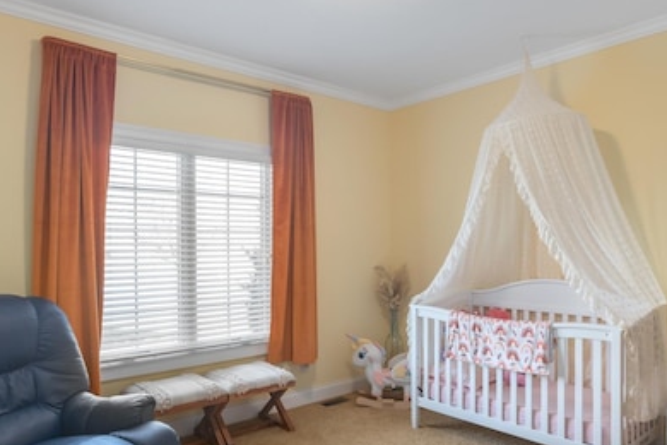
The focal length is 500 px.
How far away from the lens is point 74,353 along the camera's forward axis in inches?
99.6

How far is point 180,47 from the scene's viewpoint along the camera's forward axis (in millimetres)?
3446

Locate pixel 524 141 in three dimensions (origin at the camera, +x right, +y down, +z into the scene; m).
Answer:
(1.15, -0.48, 3.05)

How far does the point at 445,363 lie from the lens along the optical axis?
332cm

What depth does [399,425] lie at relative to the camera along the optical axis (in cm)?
355

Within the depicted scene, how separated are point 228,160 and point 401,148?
1.77 m

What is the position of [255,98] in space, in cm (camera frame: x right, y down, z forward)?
(-60, -95, 390)

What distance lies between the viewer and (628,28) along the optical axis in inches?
127

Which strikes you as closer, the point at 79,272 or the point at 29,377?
the point at 29,377

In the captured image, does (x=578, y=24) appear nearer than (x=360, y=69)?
Yes

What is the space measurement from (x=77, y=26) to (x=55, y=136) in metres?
0.72

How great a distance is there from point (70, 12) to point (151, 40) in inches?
19.2

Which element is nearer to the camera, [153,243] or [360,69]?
[153,243]

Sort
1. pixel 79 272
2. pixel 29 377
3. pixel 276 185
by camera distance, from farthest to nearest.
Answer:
pixel 276 185
pixel 79 272
pixel 29 377

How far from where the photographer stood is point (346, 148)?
14.6 feet

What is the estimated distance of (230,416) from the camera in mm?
3582

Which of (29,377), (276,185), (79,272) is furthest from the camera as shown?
(276,185)

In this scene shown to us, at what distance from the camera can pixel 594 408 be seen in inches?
102

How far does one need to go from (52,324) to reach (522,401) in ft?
8.76

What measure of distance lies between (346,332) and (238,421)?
1229 mm

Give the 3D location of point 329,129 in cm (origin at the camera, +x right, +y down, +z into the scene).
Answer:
(-4, -79, 434)

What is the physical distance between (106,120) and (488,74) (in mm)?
2806

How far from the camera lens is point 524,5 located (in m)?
2.92
